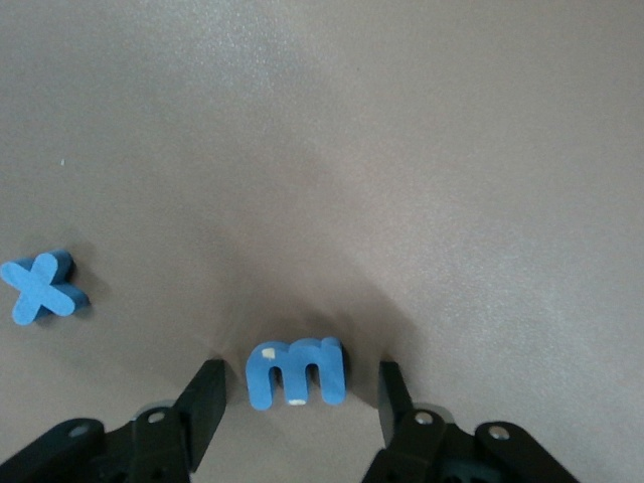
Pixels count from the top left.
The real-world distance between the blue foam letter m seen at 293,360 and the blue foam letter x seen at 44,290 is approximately 0.094 m.
